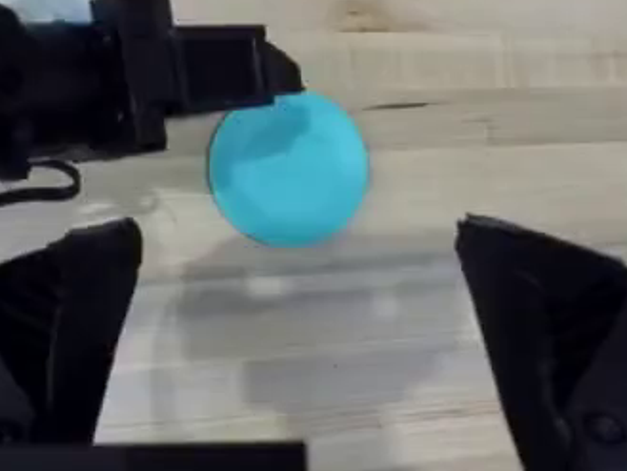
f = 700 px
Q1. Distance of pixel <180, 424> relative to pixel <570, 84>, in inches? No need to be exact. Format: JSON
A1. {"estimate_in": 15}

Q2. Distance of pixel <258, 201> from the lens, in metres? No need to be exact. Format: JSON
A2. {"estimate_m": 0.49}

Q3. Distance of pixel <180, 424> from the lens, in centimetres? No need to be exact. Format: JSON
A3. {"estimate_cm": 48}

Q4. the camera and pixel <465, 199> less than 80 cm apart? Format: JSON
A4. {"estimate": true}

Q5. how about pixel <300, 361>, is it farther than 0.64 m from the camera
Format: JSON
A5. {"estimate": false}

